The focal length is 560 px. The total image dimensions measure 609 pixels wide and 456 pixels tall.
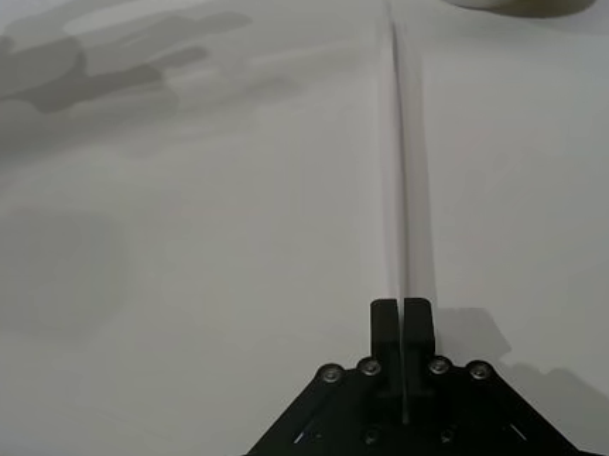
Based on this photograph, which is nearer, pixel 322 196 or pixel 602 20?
pixel 322 196

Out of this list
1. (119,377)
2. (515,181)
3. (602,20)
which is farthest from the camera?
(602,20)

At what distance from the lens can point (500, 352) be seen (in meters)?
0.173

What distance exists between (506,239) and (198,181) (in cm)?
12.7

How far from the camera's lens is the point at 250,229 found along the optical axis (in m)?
0.218

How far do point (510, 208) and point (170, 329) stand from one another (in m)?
0.133

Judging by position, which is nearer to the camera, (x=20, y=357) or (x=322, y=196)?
(x=20, y=357)

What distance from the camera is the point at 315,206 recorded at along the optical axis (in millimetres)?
222

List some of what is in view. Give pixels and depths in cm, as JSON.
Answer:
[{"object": "straw", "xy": [397, 167], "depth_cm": 23.0}]

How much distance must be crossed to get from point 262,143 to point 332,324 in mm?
99

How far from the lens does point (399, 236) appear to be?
0.207 metres

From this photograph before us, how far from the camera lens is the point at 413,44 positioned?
290 mm

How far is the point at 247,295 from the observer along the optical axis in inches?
7.76

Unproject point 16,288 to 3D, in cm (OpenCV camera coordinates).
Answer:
(-10.2, 2.1, 21.0)

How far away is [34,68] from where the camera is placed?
305 millimetres

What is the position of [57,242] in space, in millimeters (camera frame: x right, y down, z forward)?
(-94, 5, 223)

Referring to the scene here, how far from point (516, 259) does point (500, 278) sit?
1.1 centimetres

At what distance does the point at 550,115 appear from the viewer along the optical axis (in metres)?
0.245
